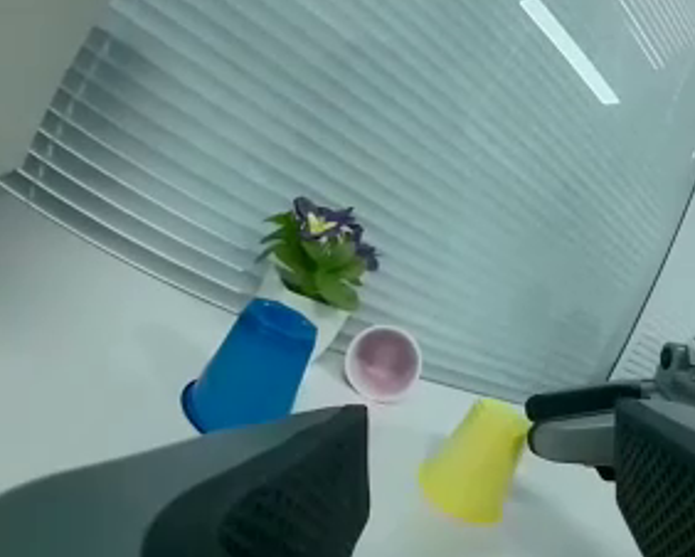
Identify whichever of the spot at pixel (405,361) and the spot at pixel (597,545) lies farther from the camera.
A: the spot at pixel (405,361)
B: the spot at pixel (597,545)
A
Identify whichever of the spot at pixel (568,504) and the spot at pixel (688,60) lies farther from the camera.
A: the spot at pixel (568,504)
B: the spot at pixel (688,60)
B
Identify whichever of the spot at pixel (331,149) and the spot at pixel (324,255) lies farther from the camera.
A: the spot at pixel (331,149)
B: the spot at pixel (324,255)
A
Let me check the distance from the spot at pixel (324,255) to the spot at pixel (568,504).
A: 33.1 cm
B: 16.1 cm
A
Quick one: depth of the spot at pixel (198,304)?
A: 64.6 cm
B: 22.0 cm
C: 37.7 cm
C
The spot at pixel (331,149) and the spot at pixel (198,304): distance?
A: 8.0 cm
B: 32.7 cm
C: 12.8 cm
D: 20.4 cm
D
